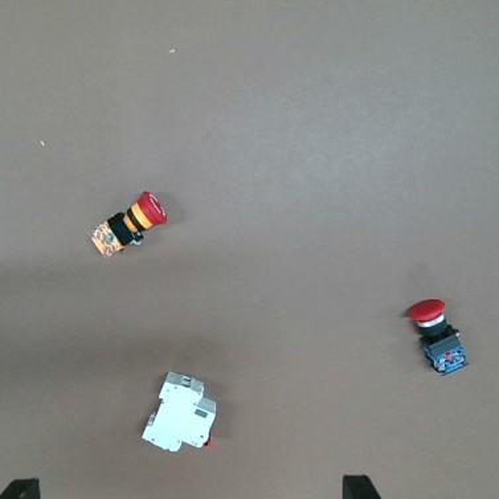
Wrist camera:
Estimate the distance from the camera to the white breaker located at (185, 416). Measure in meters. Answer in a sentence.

In this image, the depth of the white breaker located at (185, 416) is roughly 0.565 meters.

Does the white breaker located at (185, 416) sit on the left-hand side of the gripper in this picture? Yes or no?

yes

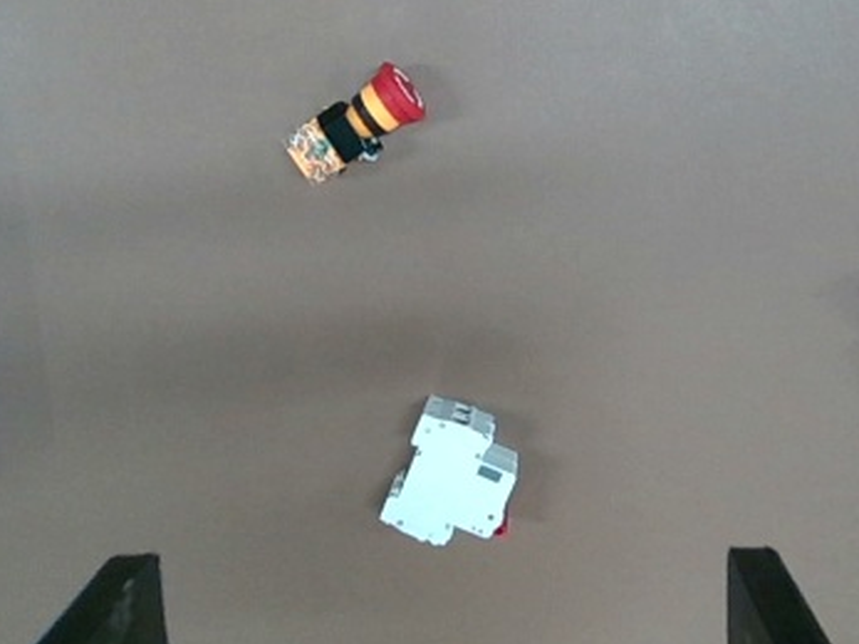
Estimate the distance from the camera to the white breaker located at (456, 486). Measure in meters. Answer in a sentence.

In this image, the depth of the white breaker located at (456, 486) is roughly 0.567 meters.

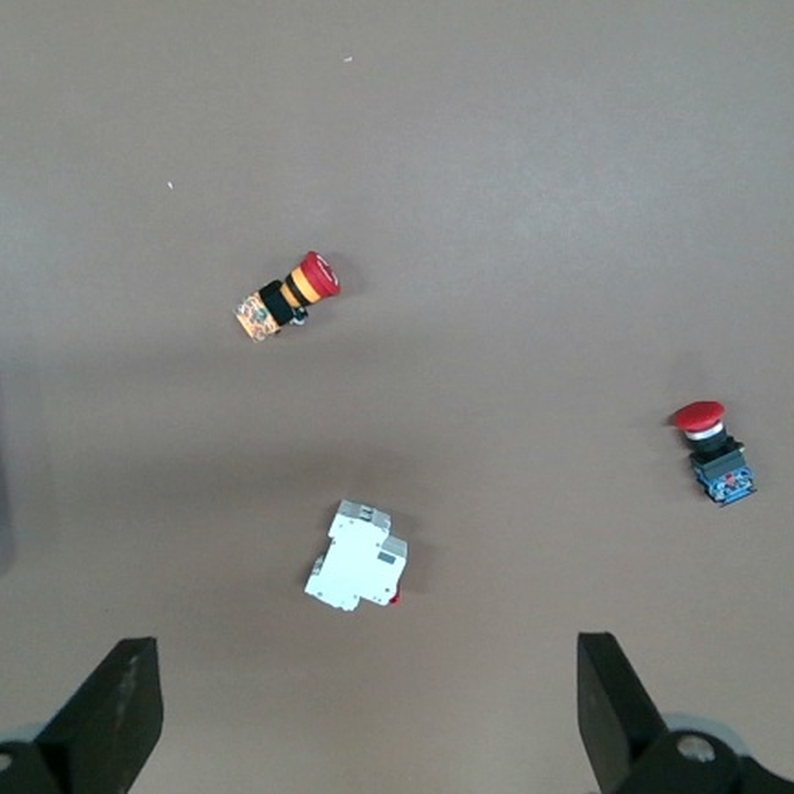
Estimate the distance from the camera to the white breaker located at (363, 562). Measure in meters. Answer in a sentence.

In this image, the depth of the white breaker located at (363, 562) is roughly 0.566 meters.

